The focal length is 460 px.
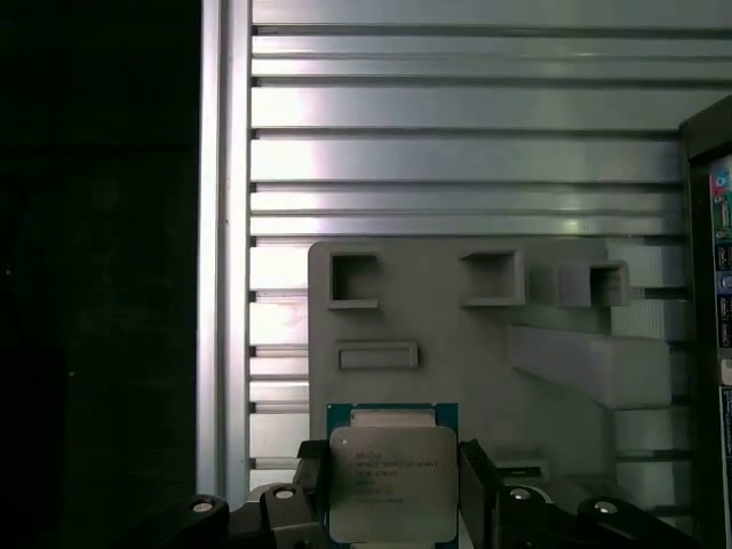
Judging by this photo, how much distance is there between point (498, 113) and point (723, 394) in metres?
0.26

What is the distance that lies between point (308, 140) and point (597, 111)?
0.720ft

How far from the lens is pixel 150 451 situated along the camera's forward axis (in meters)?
1.12

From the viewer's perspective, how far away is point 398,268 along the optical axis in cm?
32.6

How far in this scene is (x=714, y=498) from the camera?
315 millimetres

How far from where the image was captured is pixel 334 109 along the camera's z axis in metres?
0.34

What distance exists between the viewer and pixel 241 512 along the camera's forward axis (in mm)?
109

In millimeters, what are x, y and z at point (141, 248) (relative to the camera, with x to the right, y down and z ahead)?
(-568, -78, 1153)

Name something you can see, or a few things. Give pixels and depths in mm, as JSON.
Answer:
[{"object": "grey plastic fixture", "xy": [458, 331], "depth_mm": 324}, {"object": "cpu", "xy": [392, 479], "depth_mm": 150}]

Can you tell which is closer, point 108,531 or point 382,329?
point 382,329

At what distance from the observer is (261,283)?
33.0cm

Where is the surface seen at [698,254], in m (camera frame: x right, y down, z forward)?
(0.237, -0.017, 0.318)

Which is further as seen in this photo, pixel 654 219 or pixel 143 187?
pixel 143 187

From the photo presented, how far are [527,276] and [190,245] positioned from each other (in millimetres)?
1004

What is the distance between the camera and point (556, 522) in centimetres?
10.8

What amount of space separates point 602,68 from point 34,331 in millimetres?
1320

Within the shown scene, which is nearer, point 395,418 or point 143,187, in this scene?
point 395,418

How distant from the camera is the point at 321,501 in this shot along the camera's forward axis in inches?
5.30
